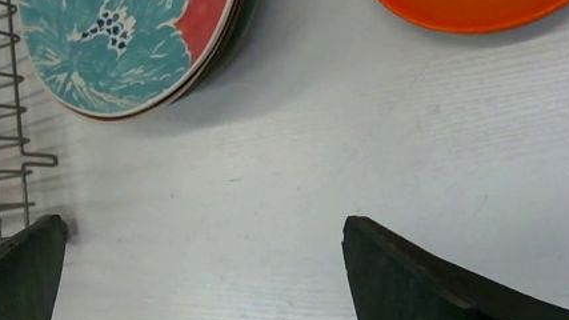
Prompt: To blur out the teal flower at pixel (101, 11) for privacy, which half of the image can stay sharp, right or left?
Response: right

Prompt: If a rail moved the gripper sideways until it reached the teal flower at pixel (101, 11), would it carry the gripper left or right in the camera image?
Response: left

